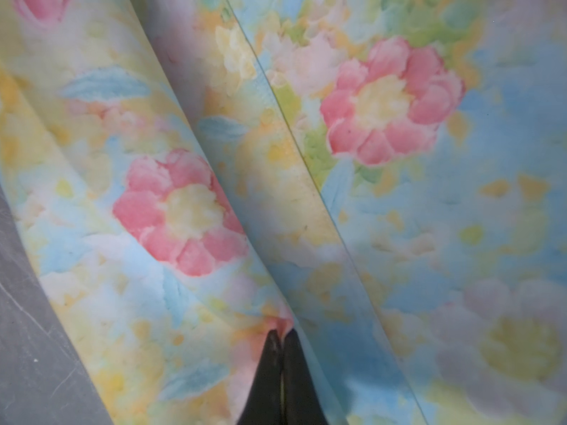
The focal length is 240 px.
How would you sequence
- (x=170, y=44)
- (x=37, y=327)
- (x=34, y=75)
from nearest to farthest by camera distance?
(x=34, y=75) < (x=170, y=44) < (x=37, y=327)

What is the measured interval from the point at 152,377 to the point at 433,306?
0.420 feet

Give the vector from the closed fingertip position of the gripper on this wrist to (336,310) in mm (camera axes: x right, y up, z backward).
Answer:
(27, 4, -21)

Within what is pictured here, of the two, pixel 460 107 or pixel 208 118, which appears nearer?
pixel 460 107

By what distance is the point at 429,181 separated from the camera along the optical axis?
0.326 ft

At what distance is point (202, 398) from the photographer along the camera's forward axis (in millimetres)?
106

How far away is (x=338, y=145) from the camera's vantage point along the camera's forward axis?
0.342ft

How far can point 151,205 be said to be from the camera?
0.305ft

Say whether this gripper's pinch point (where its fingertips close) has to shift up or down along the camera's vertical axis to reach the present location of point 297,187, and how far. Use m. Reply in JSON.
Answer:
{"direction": "up", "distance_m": 0.059}

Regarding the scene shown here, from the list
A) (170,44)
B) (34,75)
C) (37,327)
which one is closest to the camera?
(34,75)

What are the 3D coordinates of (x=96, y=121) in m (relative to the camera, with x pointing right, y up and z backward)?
(-0.072, 0.033, -0.091)

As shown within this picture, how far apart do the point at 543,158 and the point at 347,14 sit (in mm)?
93

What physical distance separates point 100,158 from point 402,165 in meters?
0.121

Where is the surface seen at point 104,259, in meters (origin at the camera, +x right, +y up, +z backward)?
(-0.075, -0.018, -0.100)

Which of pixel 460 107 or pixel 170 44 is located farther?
pixel 170 44

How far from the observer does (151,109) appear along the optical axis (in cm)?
9.2

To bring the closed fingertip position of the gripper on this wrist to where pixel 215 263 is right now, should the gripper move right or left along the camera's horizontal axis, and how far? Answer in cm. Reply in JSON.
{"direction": "left", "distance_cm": 2.7}

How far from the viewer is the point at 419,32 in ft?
0.306

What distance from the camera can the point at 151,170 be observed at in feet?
0.300

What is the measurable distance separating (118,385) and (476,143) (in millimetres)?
183

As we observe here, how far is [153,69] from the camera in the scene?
0.097 m

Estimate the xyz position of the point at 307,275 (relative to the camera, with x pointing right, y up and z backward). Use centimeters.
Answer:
(1.1, -2.9, -11.7)

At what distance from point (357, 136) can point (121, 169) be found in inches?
3.77

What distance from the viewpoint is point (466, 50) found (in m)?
0.091

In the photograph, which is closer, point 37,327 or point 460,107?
point 460,107

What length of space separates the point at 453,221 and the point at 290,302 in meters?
0.081

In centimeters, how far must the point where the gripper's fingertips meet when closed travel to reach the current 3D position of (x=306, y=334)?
3.0
